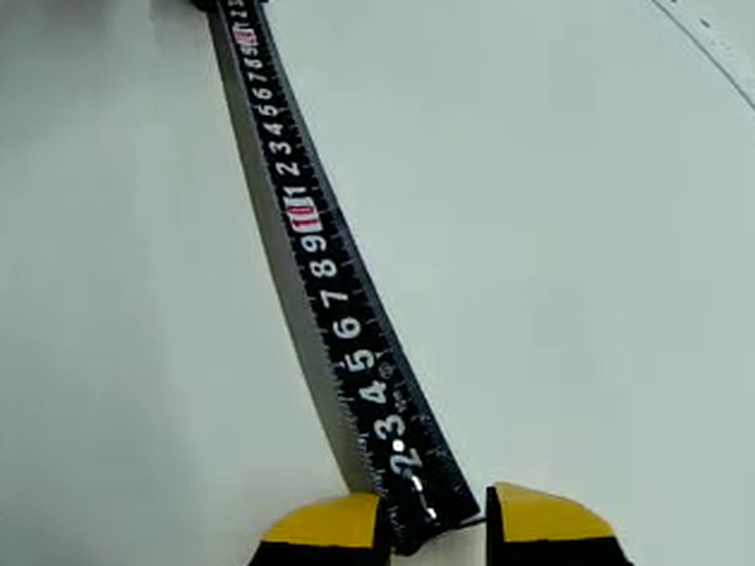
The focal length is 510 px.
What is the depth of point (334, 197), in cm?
16.1
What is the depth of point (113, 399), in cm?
11.7
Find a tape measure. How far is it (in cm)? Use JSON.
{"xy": [351, 344], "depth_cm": 13.5}
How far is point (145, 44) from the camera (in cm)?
18.8
